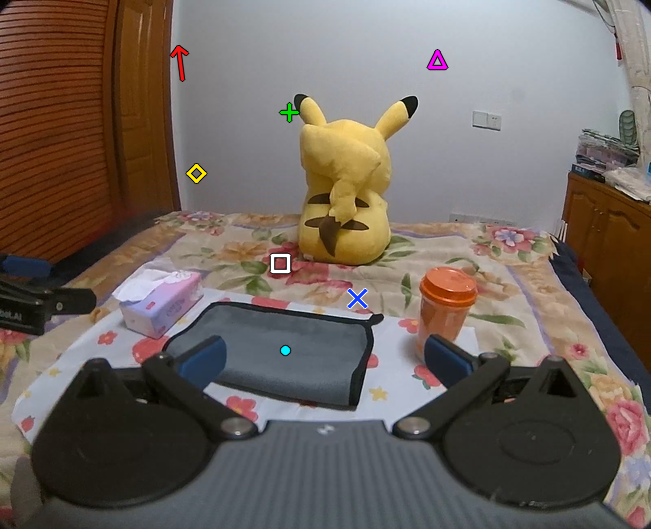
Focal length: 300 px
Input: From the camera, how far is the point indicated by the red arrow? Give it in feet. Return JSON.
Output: {"result_ft": 4.9}
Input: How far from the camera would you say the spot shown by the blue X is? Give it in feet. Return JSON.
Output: {"result_ft": 2.1}
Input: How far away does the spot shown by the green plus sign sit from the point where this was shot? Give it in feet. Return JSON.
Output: {"result_ft": 5.3}
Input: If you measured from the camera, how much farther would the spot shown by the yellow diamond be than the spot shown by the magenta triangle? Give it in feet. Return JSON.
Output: {"result_ft": 2.0}
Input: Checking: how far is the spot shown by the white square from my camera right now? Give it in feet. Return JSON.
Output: {"result_ft": 2.5}
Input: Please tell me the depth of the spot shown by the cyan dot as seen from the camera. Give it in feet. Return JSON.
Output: {"result_ft": 1.5}
